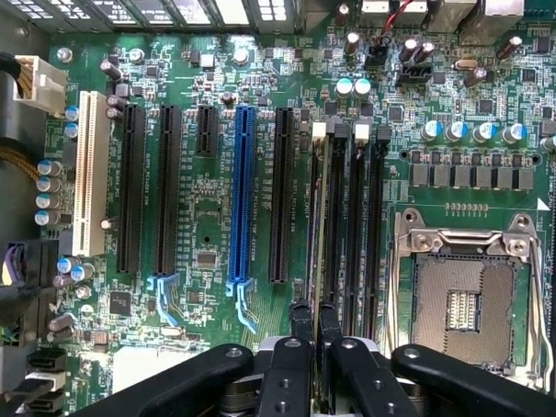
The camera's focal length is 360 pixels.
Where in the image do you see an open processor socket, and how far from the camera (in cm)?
(468,302), 18 cm
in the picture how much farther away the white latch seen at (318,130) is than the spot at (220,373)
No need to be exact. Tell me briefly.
The white latch seen at (318,130) sits 8 cm further back.
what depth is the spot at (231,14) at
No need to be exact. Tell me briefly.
It's roughly 18 cm from the lens.
